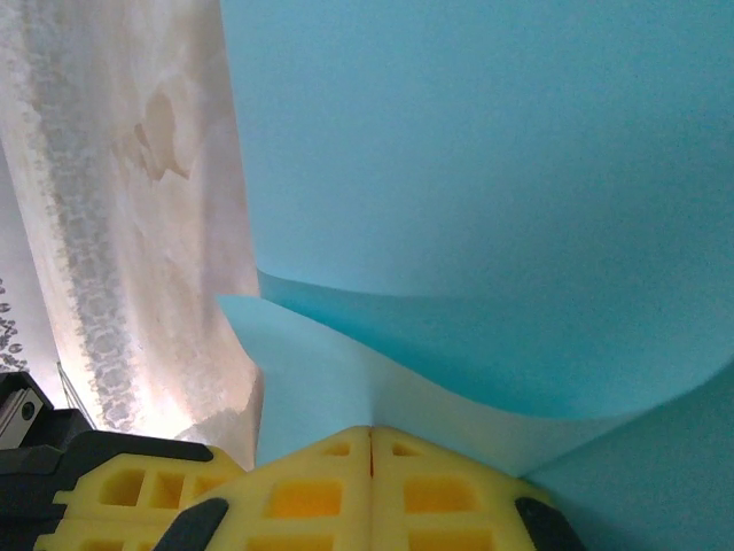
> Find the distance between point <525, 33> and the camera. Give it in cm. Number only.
5.4
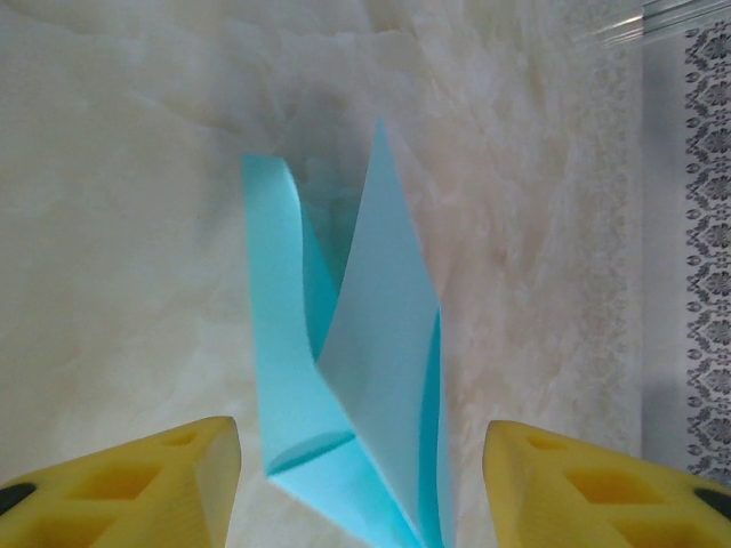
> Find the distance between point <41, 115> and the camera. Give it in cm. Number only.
9.7
